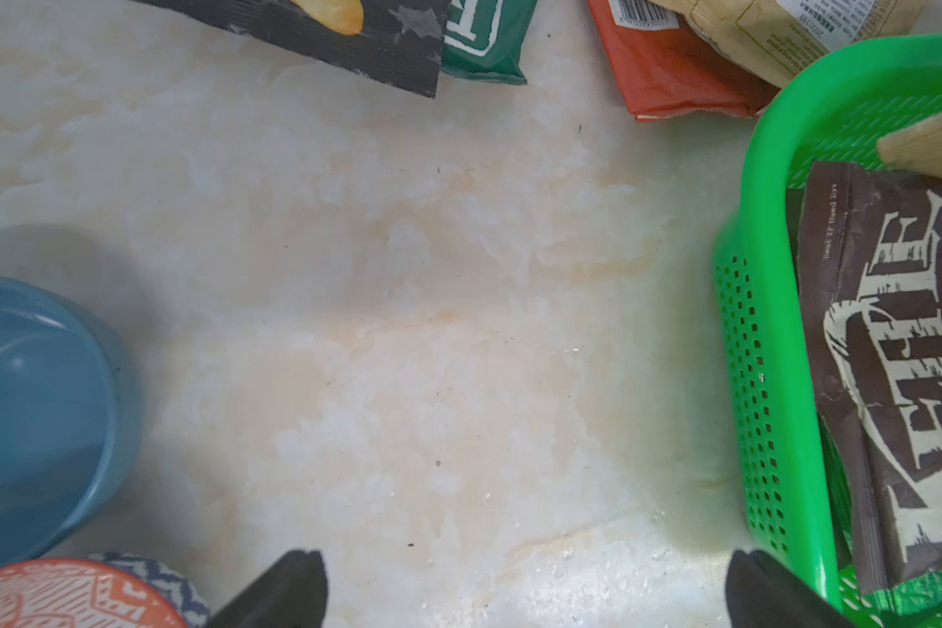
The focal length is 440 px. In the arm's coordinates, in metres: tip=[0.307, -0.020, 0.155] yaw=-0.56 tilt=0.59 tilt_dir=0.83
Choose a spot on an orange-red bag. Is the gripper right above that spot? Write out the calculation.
Orange-red bag: at (674, 75)
Where the gripper would land: (480, 442)
Gap right in the image ~ 0.107 m
Gap up in the image ~ 0.187 m
Image right, in the arm's axes = (cos(yaw), sin(yaw)) = (cos(-0.56), sin(-0.56)) = (0.847, -0.531)
Image up, in the arm's axes = (-sin(yaw), cos(yaw)) = (0.531, 0.847)
Move = gap right * image right + gap up * image up = 0.107 * (0.847, -0.531) + 0.187 * (0.531, 0.847) = (0.190, 0.102) m
Goal = tip + move = (0.307, -0.020) + (0.190, 0.102) = (0.497, 0.082) m
Distance to move = sqrt(0.190**2 + 0.102**2) = 0.216 m
Lined up (within 0.02 m)? 0.216 >= 0.02, so no
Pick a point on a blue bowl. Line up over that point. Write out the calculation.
Blue bowl: at (5, 377)
Where the gripper would land: (480, 442)
Gap right in the image ~ -0.225 m
Gap up in the image ~ 0.036 m
Image right, in the arm's axes = (cos(yaw), sin(yaw)) = (cos(-0.56), sin(-0.56)) = (0.847, -0.531)
Image up, in the arm's axes = (-sin(yaw), cos(yaw)) = (0.531, 0.847)
Move = gap right * image right + gap up * image up = -0.225 * (0.847, -0.531) + 0.036 * (0.531, 0.847) = (-0.171, 0.150) m
Goal = tip + move = (0.307, -0.020) + (-0.171, 0.150) = (0.136, 0.130) m
Distance to move = sqrt((-0.171)**2 + 0.150**2) = 0.227 m
Lined up before moving (within 0.02 m)? 0.227 >= 0.02, so no
